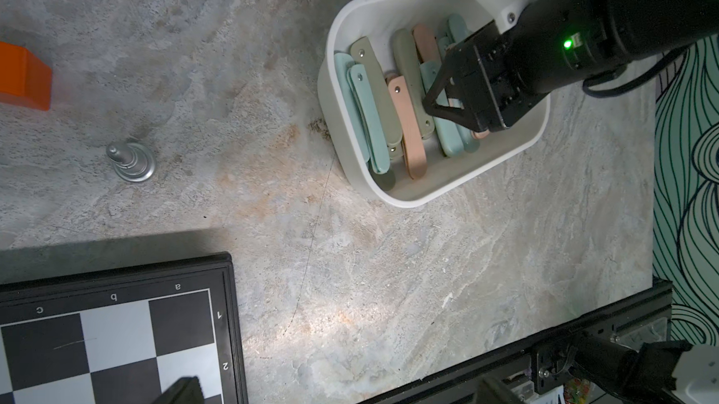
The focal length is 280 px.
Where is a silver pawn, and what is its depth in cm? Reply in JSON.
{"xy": [131, 164], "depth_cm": 19.5}
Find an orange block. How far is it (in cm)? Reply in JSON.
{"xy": [4, 71], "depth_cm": 17.2}
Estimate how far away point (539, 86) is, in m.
0.205
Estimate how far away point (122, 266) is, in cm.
22.5
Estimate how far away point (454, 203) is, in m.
0.347
